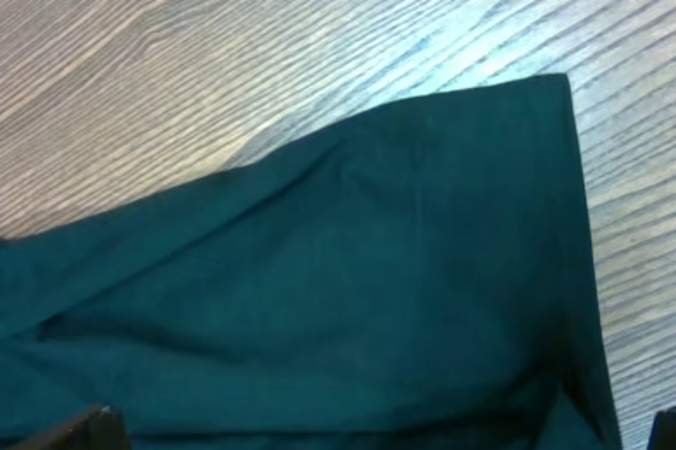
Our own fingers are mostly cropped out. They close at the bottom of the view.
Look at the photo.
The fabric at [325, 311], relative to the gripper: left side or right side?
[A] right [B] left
B

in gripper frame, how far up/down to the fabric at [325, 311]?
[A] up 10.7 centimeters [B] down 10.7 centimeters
B

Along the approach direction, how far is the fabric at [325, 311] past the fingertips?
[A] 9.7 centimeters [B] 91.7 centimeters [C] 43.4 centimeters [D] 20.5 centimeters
D

